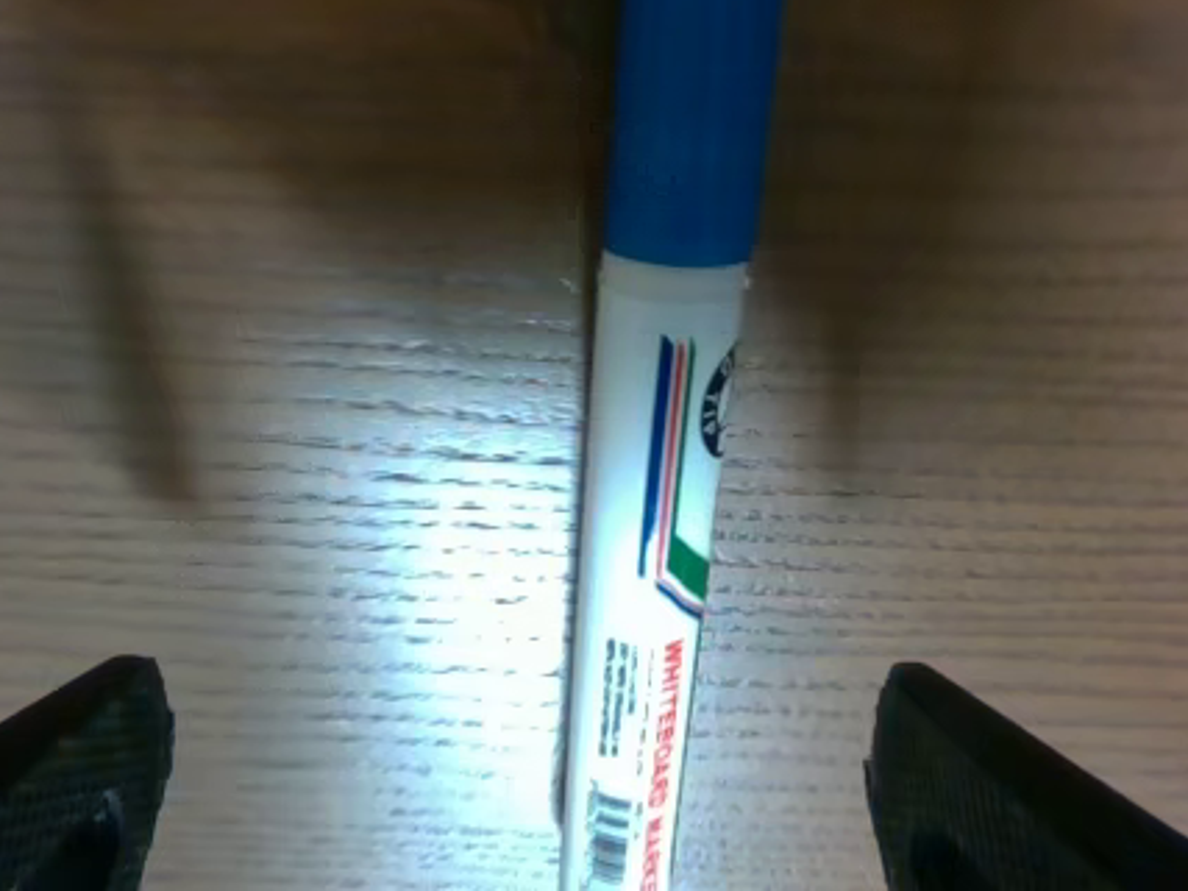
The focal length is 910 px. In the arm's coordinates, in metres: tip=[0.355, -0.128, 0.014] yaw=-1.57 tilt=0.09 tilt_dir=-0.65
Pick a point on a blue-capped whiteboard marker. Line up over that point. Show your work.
Blue-capped whiteboard marker: pixel (630, 636)
Where the gripper would land: (494, 596)
Offset right in the picture ~ 0.015 m
Offset up in the picture ~ 0.005 m, after correcting for the viewing angle (in raw pixels, the point is below the landing spot)
Picture right, in the arm's axes = (cos(yaw), sin(yaw)) = (cos(-1.57), sin(-1.57)) = (0.001, -1.000)
Picture up, in the arm's axes = (-sin(yaw), cos(yaw)) = (1.000, 0.001)
Move = offset right * picture right + offset up * picture up = 0.015 * (0.001, -1.000) + 0.005 * (1.000, 0.001) = (0.005, -0.015) m
Target = tip + move = (0.355, -0.128) + (0.005, -0.015) = (0.360, -0.143) m
Length of the move = sqrt(0.005**2 + (-0.015)**2) = 0.016 m
Lined up to begin with (within 0.02 m)? 0.016 < 0.02, so yes
